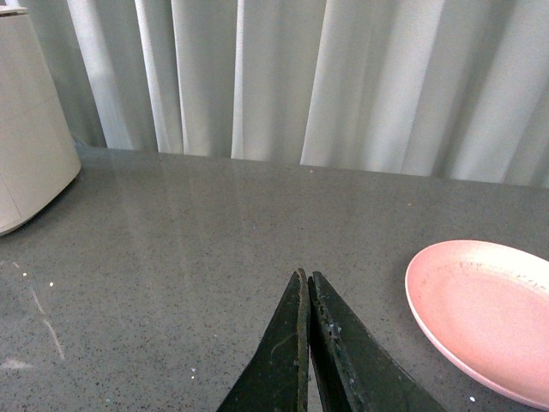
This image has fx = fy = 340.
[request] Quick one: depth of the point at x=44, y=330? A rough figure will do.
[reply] I'd estimate 37 centimeters.
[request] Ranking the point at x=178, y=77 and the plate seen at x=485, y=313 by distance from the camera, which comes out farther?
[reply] I think the point at x=178, y=77.
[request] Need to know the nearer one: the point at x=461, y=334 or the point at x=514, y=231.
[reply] The point at x=461, y=334 is nearer.
